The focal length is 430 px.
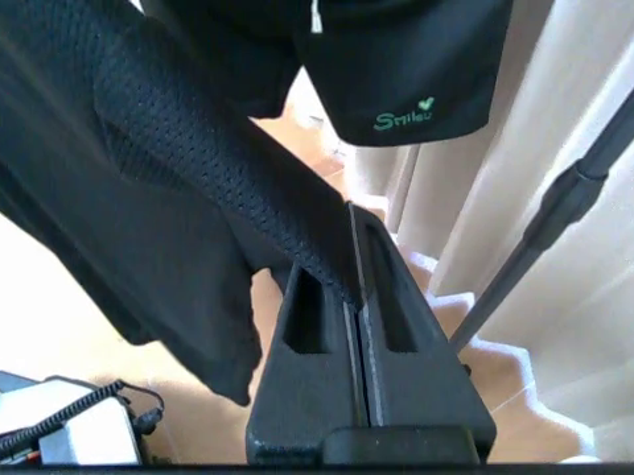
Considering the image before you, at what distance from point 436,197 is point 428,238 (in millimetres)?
159

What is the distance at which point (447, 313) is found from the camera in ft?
3.523

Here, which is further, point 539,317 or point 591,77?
point 539,317

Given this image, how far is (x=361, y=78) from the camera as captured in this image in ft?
1.806

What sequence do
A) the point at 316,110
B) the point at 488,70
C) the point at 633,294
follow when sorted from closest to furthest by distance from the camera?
1. the point at 488,70
2. the point at 633,294
3. the point at 316,110

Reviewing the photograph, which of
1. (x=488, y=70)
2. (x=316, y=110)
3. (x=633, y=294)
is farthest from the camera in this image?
(x=316, y=110)

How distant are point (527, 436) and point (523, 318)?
0.260 m

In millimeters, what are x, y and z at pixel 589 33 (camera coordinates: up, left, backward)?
(255, -340, -529)

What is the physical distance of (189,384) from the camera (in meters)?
0.982

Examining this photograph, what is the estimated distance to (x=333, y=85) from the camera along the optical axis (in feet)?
1.887

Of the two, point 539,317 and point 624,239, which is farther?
point 539,317

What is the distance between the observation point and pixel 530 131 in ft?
2.251

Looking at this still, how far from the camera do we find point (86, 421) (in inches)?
28.40

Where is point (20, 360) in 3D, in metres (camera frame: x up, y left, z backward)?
(-0.294, 0.706, -0.984)

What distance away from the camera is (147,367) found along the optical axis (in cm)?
99.4

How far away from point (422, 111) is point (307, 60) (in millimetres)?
167

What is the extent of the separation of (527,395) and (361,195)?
67.6cm

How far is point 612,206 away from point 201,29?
0.664 m

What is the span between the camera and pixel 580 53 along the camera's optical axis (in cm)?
55.2

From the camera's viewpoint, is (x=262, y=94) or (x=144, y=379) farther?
(x=144, y=379)

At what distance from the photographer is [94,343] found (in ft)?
3.340

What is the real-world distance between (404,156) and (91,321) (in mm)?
870

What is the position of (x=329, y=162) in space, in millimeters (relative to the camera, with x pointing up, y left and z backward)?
(238, -38, -1356)
